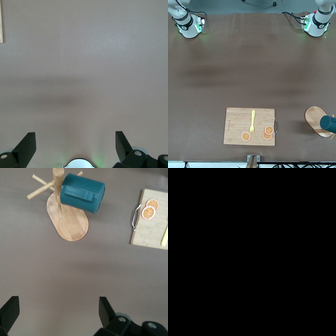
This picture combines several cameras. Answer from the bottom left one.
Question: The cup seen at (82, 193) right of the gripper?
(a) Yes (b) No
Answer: (a)

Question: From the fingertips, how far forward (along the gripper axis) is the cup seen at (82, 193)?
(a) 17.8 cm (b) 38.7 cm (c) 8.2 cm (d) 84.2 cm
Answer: (a)

